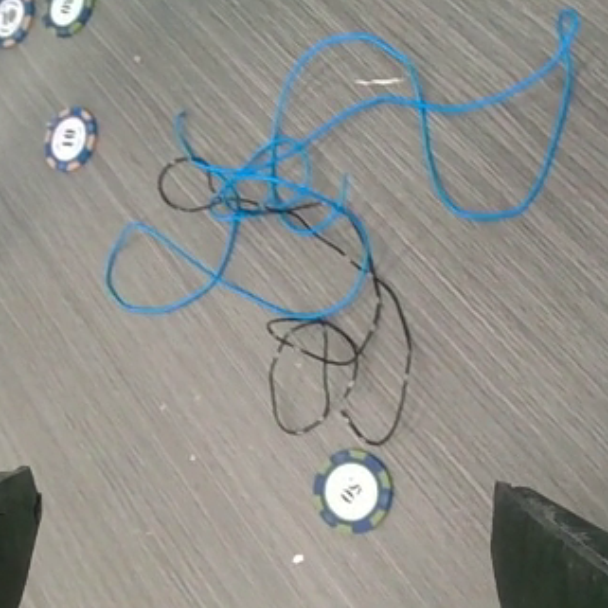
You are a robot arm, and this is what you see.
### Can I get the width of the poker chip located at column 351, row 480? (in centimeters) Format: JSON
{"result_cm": 3.8}

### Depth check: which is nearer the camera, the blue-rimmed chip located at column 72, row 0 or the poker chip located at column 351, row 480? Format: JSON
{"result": "poker chip"}

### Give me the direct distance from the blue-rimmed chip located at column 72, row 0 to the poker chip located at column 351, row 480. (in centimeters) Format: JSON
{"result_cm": 35.4}

